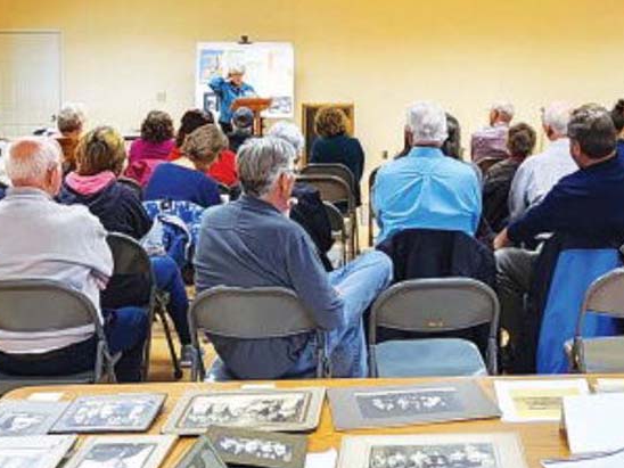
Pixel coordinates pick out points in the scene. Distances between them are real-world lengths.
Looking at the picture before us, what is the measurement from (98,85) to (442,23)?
4.04 m

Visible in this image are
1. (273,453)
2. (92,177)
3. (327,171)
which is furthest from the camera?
(327,171)

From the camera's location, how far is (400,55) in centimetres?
1122

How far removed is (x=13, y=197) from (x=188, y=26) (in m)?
8.29

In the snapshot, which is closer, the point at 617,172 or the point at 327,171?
the point at 617,172

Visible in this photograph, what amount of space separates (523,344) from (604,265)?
1.81 feet

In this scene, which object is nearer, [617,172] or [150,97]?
[617,172]

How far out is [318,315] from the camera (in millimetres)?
2935

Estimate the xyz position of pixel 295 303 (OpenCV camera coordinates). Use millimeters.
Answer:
(-49, 207, 2923)

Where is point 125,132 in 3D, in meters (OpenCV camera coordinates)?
(-2.16, -1.18, 11.42)

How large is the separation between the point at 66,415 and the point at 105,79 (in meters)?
9.87

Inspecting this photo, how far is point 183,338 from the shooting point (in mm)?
5001

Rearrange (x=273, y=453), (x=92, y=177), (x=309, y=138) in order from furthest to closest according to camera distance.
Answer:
(x=309, y=138) > (x=92, y=177) > (x=273, y=453)

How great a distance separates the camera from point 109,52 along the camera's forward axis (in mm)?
11396

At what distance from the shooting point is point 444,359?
3.22 meters

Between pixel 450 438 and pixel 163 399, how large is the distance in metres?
0.63

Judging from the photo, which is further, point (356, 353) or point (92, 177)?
point (92, 177)

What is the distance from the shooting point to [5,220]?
3.31 m

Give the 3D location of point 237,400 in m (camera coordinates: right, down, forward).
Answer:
(-0.15, 0.34, 2.02)

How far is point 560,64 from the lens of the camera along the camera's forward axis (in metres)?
11.1

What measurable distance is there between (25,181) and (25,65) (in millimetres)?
8726

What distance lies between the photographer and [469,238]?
12.1ft

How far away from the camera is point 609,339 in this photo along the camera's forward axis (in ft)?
11.2
